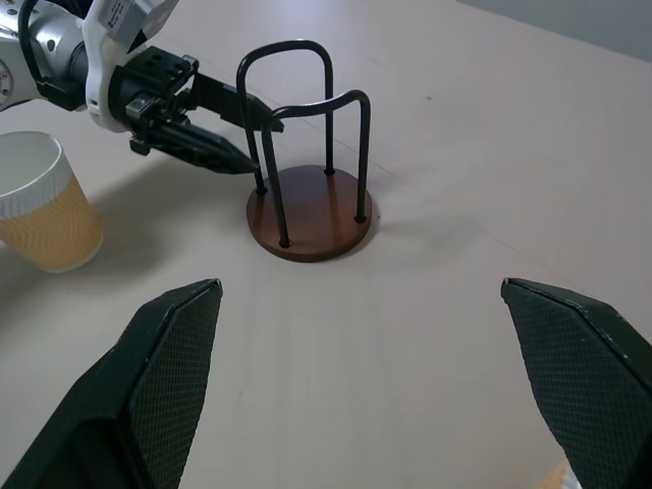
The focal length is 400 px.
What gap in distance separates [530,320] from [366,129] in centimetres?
21.7

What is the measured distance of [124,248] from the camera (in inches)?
12.71

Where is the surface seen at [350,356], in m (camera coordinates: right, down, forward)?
(0.019, 0.072, 0.258)

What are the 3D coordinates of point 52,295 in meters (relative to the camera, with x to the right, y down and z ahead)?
(-0.203, 0.039, 0.300)

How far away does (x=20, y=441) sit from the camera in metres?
0.236

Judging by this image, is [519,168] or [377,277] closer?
[377,277]

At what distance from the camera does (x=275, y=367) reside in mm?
253

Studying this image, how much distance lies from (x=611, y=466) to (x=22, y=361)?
0.323 m

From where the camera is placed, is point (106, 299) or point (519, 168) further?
point (519, 168)

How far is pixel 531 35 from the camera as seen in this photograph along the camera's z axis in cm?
54.2

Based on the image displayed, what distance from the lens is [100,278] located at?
307 millimetres

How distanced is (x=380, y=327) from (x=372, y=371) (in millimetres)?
32

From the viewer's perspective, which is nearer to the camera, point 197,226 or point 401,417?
point 401,417

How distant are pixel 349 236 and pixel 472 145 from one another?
172 mm

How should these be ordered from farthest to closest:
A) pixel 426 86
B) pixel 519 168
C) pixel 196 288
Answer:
pixel 426 86 → pixel 519 168 → pixel 196 288

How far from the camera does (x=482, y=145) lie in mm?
391

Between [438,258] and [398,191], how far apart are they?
7.7 centimetres

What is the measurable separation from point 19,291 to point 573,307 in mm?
361

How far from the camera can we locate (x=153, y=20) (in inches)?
10.30

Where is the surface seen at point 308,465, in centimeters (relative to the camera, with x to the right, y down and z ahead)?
(-0.7, 12.1, 21.8)

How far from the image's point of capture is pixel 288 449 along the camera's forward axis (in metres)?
0.223

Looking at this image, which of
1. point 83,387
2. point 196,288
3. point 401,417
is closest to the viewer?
point 83,387

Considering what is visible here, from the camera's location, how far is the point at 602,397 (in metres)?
0.068
